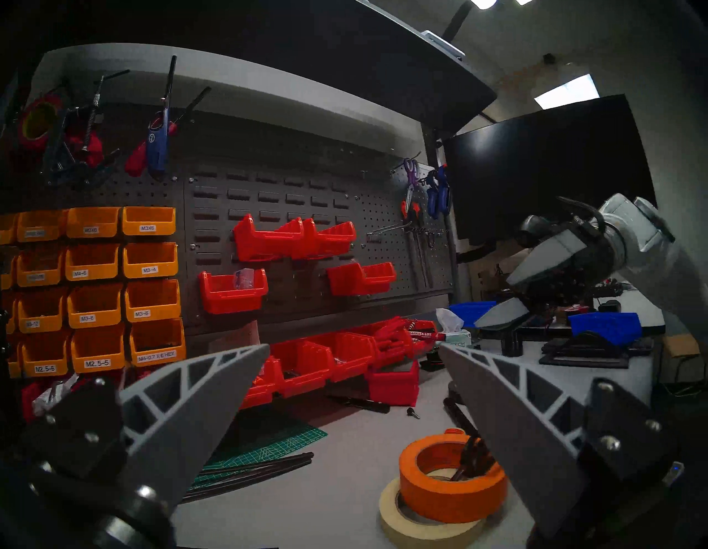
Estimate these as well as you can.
What distance is the orange roll located at (447, 493) from the camera at? Give it in m.

0.217

Range to the surface at (485, 479)? Give it in m.

0.225

Range to the surface at (260, 501)? Give it in m.

0.301

